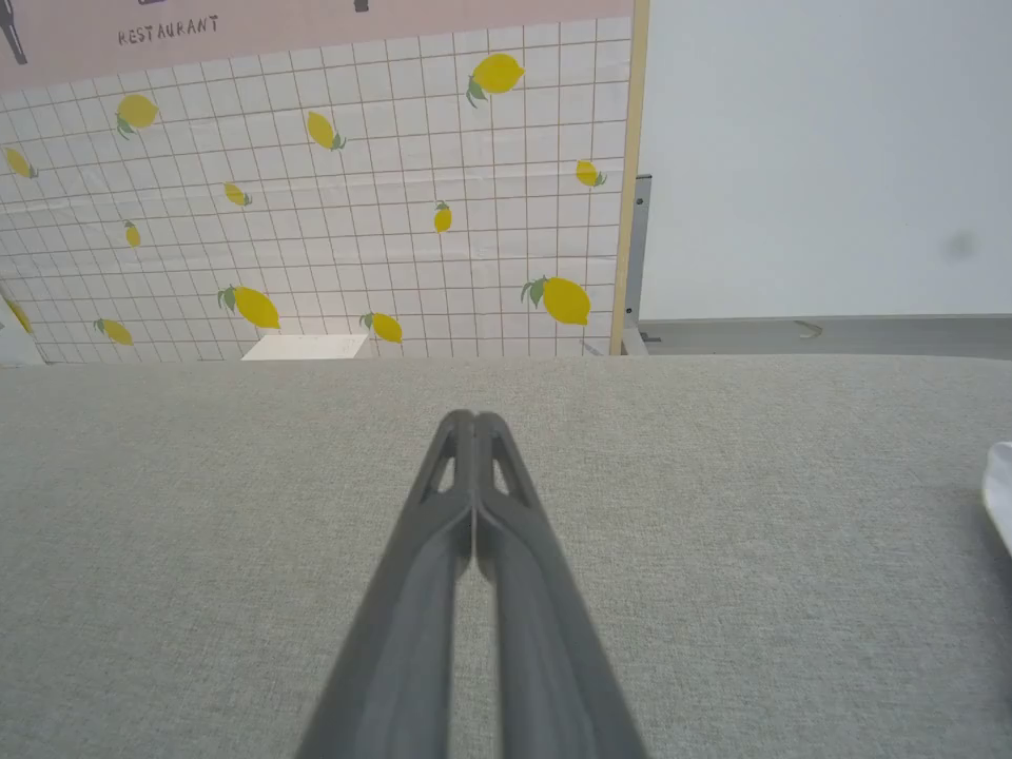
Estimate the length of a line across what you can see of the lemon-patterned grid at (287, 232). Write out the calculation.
Actual size ≈ 47.4 cm
Endpoints: (271, 53), (297, 332)
Apparent size = √((297 − 271)² + (332 − 53)²) = 280 px
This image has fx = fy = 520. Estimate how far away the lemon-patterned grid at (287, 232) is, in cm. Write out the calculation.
Depth = focal length × actual size / apparent size = 520 × 47.4 / 280 = 88.0 cm
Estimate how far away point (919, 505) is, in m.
0.253
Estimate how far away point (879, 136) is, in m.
0.851
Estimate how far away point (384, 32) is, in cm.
74.5
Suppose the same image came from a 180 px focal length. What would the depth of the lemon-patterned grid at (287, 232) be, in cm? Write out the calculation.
Depth = focal length × actual size / apparent size = 180 × 47.4 / 280 = 30.5 cm
